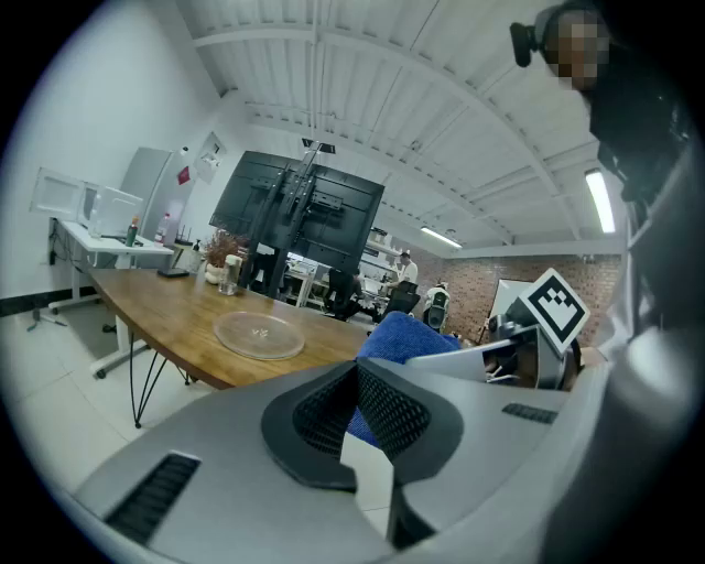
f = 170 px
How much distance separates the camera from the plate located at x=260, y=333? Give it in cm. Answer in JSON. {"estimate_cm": 42.6}
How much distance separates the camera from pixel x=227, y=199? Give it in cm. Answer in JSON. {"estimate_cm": 102.9}
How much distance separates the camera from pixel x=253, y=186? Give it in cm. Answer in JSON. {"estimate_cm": 96.3}
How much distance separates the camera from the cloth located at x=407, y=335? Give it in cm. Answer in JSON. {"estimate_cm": 17.6}
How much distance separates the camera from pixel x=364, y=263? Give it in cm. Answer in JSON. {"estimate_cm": 406.2}
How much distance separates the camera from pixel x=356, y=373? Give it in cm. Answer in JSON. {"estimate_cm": 9.7}
